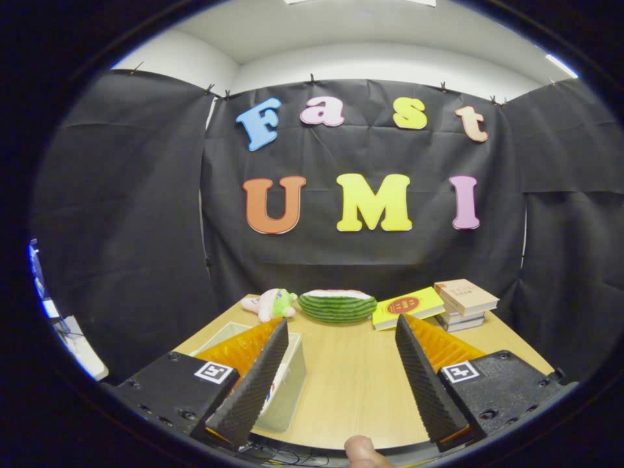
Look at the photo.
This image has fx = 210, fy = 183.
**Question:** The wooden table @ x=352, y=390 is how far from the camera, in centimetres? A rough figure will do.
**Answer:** 38 cm

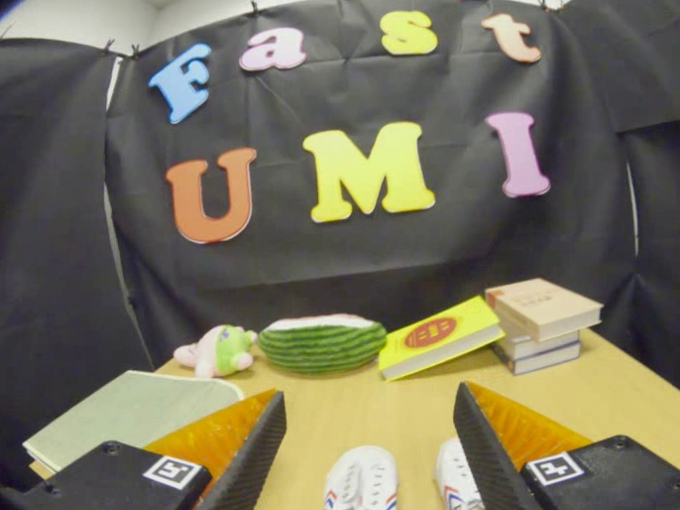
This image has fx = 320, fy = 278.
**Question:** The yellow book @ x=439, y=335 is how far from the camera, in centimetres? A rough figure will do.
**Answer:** 66 cm

